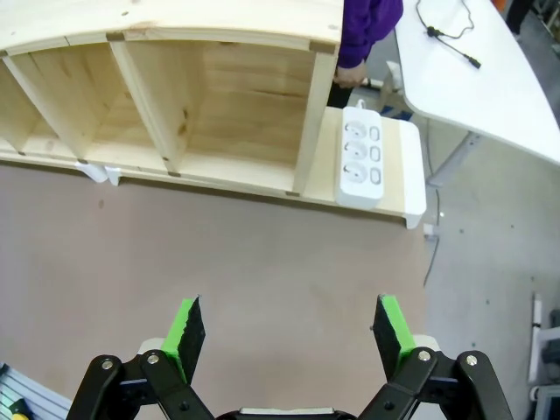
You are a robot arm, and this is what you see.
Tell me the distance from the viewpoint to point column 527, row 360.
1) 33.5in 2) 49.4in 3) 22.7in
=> 2
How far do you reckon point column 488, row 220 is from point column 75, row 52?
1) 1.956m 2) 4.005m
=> 1
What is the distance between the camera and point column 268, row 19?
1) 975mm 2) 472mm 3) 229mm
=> 3
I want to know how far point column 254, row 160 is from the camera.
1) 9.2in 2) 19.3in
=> 2
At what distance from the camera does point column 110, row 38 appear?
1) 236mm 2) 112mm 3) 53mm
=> 1
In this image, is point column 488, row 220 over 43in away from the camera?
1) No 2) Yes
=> 2
